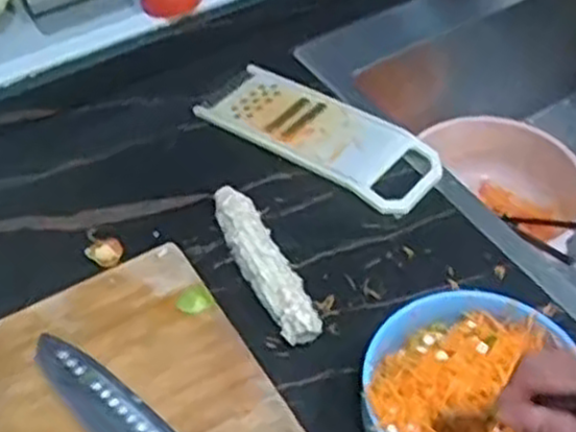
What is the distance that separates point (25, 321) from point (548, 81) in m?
0.85

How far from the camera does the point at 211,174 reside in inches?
30.09

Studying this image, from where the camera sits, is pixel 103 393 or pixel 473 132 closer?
pixel 103 393

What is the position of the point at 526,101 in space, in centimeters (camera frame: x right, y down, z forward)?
(35.8, -17.2, 121.1)

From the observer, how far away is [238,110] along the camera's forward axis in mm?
798

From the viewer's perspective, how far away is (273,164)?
29.58 inches

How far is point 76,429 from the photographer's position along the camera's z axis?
1.825 ft

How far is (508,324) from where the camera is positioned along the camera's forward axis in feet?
1.87

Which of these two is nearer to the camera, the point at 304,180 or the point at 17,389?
the point at 17,389

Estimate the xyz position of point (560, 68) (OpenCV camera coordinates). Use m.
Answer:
(0.390, -0.211, 1.151)

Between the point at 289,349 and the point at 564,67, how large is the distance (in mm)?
733

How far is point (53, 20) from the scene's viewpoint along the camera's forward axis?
0.84m

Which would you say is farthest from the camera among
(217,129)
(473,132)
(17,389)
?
(473,132)

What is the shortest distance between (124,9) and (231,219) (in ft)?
0.99

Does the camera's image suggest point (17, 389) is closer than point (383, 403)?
No

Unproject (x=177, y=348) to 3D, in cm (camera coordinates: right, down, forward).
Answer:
(-8.1, 9.7, 59.5)

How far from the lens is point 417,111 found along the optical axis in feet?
3.33

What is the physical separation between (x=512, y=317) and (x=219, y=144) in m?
0.34

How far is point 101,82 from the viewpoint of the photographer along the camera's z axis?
0.79 m

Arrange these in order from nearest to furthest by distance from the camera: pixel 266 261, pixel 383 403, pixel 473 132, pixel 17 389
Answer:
pixel 383 403 → pixel 17 389 → pixel 266 261 → pixel 473 132

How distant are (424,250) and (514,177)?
346mm

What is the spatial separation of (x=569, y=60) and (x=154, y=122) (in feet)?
2.09

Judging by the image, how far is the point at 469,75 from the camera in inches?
47.18
